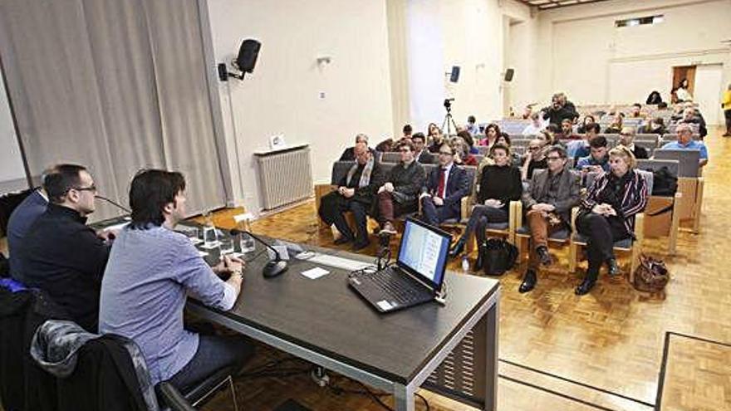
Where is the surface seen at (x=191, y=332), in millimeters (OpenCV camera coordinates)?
(-748, 546, 2033)

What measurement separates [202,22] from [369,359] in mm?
5327

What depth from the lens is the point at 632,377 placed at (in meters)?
2.46

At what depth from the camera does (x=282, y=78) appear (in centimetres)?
656

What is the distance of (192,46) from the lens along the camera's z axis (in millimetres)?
5602

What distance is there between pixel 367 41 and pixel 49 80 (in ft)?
16.2

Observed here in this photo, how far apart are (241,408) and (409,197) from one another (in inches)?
107

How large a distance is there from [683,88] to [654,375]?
15.0m

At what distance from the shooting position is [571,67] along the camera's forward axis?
16.2m

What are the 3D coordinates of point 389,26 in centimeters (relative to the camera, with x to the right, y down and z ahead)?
(45, -337, 894)

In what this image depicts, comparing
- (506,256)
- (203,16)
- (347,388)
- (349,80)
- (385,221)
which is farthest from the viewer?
(349,80)

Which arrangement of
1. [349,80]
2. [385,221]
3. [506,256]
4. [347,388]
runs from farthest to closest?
[349,80] → [385,221] → [506,256] → [347,388]

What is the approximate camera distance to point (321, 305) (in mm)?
1873

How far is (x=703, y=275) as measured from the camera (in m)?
3.63

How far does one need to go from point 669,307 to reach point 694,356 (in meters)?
0.64

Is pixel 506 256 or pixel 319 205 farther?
pixel 319 205

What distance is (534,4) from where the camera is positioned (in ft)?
49.4

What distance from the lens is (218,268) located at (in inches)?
88.2

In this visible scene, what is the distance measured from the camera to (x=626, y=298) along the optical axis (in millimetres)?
3342

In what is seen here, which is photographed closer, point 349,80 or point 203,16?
point 203,16

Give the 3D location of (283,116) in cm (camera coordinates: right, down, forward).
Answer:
(-115, -124, 662)

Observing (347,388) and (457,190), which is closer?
(347,388)

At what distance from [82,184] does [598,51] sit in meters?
16.9
